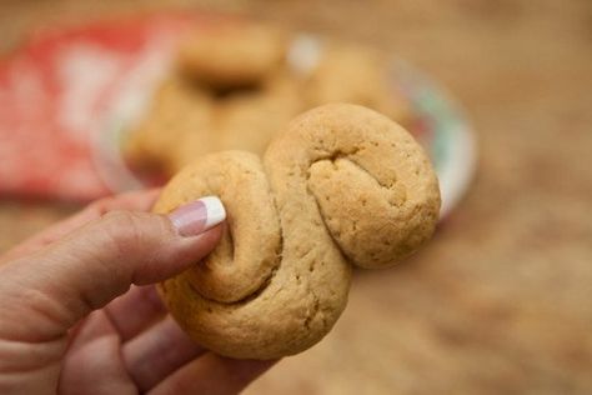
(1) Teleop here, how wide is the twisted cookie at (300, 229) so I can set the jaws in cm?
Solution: 4.9
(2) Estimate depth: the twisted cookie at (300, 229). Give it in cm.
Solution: 28.6
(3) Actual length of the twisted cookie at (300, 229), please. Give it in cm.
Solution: 8.0
